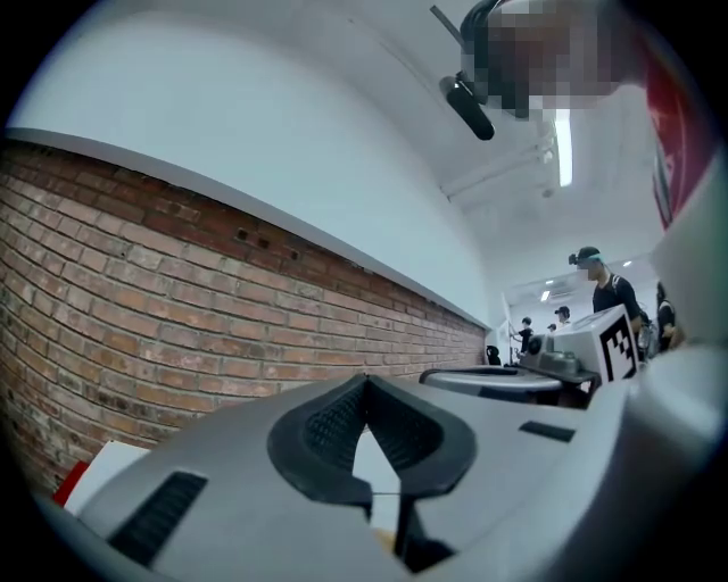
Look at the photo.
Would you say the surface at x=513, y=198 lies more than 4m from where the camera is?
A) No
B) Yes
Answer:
A) No
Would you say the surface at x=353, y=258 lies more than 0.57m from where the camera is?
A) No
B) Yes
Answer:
B) Yes
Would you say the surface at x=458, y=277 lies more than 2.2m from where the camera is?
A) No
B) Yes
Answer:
A) No
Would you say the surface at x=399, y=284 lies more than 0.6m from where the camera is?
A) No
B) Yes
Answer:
B) Yes
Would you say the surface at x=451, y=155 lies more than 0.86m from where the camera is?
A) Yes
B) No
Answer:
A) Yes
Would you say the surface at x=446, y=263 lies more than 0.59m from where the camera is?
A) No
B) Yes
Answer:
B) Yes
